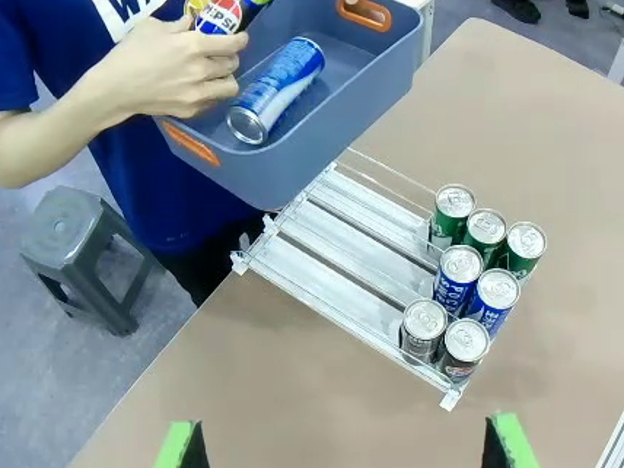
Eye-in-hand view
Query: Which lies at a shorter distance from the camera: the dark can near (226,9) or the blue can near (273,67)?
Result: the dark can
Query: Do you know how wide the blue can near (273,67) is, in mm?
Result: 46 millimetres
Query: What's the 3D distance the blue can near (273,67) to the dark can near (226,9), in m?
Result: 0.091 metres
